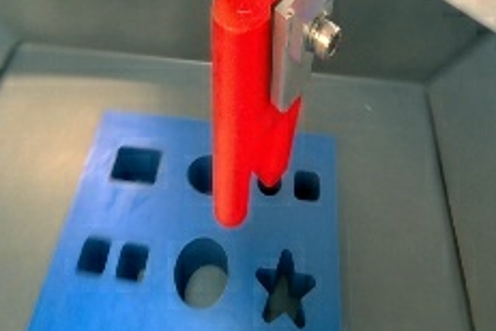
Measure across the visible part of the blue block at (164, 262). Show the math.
Real span ≈ 22.9 cm
Endpoints: (52, 262), (338, 262)
Span in the image = 338 - 52 = 286 px
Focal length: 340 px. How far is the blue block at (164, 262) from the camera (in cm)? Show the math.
Depth = focal length · real span / span in the image = 340 · 22.9 / 286 = 27.2 cm
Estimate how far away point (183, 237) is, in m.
0.28
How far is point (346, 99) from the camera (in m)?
0.41
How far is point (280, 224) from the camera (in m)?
0.28
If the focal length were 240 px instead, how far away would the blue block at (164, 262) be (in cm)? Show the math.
Depth = focal length · real span / span in the image = 240 · 22.9 / 286 = 19.2 cm
